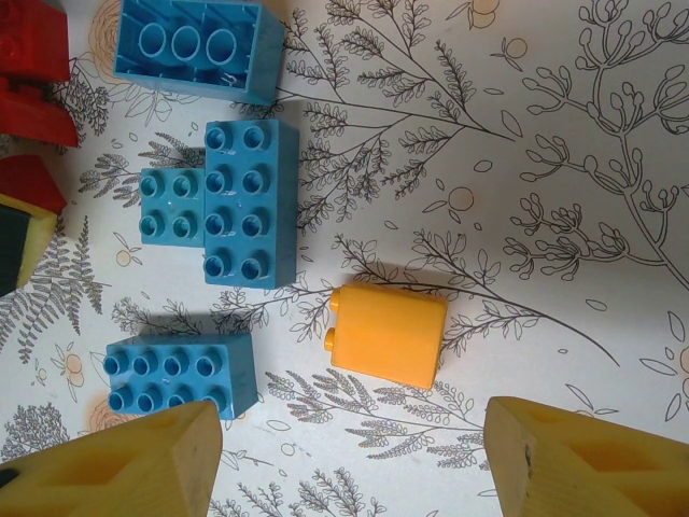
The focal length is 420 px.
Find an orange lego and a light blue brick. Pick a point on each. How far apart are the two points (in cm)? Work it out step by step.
Orange lego: at (385, 336), depth ~ 15.1 cm
Light blue brick: at (252, 155), depth ~ 15.8 cm
Gap in the image plane ~ 8.3 cm
Depth gap = 15.8 - 15.1 = 0.7 cm
Distance = sqrt(gap in the image plane**2 + depth gap**2) = sqrt(8.3**2 + 0.7**2) = 8.3 cm
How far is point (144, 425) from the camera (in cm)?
7.8
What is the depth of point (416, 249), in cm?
16.1
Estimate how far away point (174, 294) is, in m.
0.196
